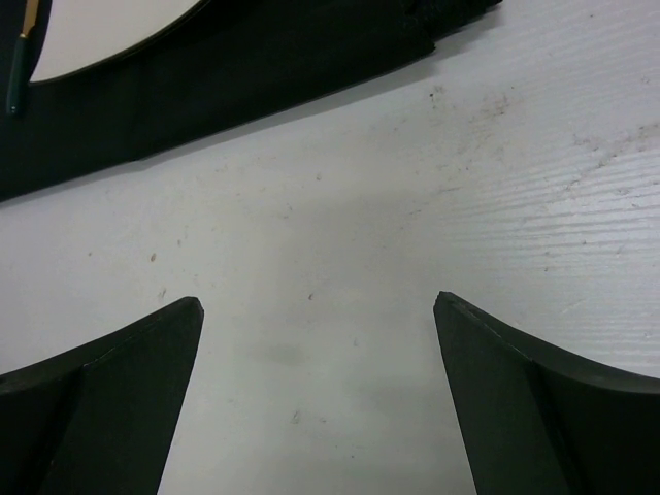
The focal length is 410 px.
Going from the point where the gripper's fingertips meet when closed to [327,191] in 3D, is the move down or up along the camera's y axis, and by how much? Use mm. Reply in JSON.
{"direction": "up", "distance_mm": 50}

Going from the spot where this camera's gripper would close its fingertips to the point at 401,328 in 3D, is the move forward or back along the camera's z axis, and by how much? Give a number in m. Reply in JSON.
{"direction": "forward", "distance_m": 0.037}

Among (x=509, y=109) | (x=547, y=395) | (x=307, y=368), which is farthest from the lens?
(x=307, y=368)

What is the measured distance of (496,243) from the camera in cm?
17.3

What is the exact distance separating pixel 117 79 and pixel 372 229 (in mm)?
239

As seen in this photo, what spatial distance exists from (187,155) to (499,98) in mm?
193

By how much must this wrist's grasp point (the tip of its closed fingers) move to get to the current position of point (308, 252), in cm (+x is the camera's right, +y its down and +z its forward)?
(-0.7, -1.8, 6.6)

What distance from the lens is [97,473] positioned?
3.30 inches

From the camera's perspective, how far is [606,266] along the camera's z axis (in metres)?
0.153

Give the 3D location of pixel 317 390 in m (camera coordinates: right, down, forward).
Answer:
(-0.007, 0.069, 0.200)

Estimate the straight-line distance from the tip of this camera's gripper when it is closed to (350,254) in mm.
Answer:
59

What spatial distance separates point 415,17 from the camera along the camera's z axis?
0.179m

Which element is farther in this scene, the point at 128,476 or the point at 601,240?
the point at 601,240

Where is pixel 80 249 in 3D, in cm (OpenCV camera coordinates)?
(-19.2, -0.1, 30.9)

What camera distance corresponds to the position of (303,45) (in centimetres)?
21.8

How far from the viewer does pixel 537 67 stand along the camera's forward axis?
176mm

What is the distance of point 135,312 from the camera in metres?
0.269

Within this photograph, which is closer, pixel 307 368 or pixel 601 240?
pixel 601 240

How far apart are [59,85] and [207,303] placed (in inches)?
10.15

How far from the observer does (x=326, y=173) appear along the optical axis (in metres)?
0.217

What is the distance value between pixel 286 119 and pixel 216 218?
0.073m

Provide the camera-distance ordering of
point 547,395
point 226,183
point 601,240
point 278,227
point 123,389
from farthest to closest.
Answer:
point 226,183 > point 278,227 > point 601,240 > point 123,389 > point 547,395

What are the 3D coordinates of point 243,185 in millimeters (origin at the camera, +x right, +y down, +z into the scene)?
(-52, -39, 243)

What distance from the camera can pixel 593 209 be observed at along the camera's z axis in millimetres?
158

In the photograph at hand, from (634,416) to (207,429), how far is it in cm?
22.0

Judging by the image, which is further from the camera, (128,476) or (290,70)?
(290,70)

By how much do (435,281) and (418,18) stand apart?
117 mm
